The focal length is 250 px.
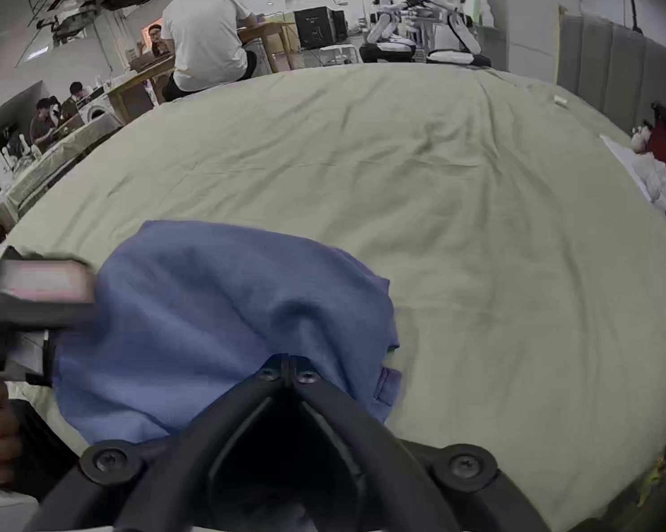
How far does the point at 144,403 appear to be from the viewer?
0.322ft

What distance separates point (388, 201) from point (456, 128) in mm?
219

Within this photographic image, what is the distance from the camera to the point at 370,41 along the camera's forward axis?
2.507 meters

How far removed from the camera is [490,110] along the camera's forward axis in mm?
368

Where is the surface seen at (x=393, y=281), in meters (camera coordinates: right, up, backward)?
(0.042, -0.011, -0.175)

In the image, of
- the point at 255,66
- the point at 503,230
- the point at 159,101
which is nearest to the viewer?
the point at 503,230

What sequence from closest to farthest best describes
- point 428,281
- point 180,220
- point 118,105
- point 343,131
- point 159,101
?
point 428,281, point 180,220, point 343,131, point 118,105, point 159,101

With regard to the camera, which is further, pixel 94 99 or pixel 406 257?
pixel 94 99

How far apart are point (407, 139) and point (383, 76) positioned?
44.0 cm

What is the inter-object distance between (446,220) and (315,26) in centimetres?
793.7

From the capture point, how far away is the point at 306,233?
211 millimetres

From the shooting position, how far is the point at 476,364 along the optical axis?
136mm

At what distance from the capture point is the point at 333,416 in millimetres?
71

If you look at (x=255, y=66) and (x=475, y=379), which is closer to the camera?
(x=475, y=379)

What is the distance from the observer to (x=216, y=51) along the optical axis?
0.918 m

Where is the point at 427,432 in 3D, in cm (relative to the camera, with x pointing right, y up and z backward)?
(5.4, -9.1, -11.6)

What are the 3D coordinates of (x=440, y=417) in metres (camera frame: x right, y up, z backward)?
(0.062, -0.084, -0.120)

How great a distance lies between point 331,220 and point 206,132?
1.325 ft

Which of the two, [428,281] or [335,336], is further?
[428,281]

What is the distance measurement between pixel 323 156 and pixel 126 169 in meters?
0.445

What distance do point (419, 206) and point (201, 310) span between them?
19.3 centimetres

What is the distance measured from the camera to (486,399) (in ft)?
0.401

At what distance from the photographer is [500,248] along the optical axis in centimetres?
18.4
